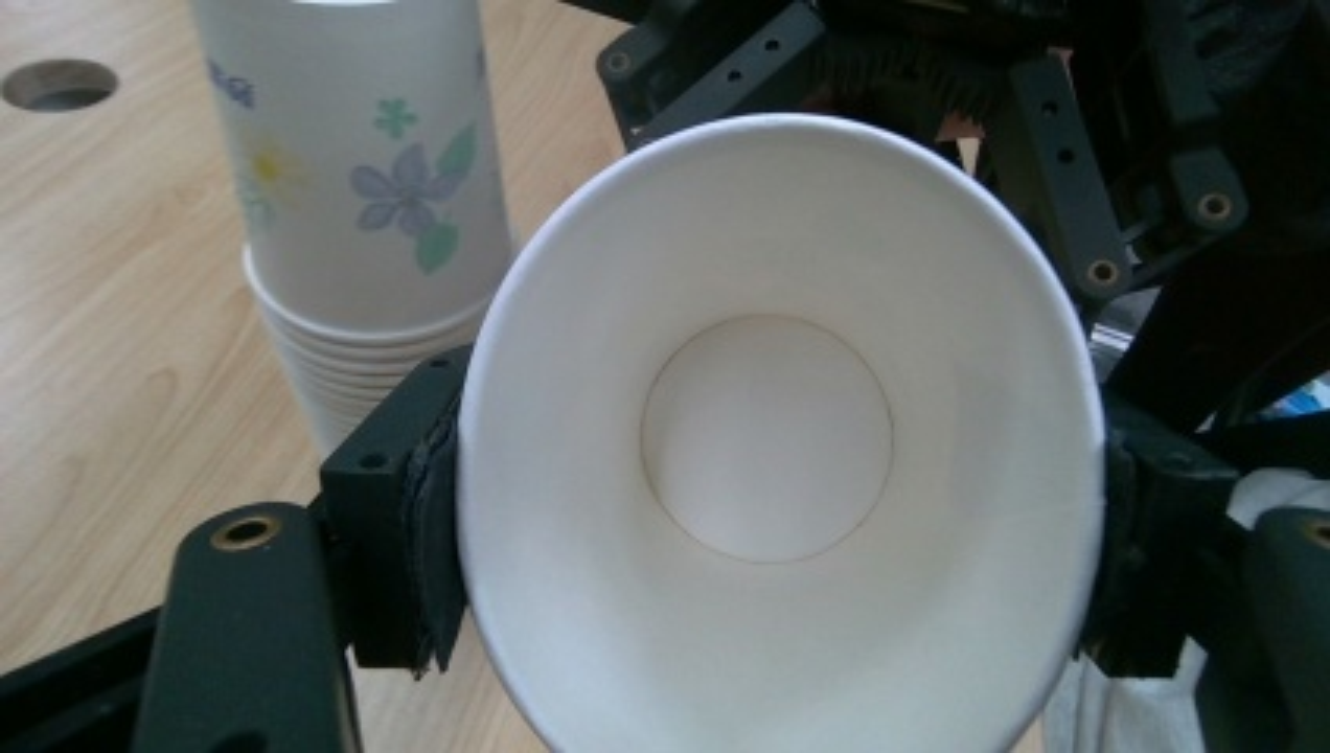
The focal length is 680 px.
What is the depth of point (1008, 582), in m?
0.081
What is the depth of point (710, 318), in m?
0.120
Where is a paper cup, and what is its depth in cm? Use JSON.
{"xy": [776, 437], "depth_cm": 12.7}
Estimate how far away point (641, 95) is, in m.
0.151
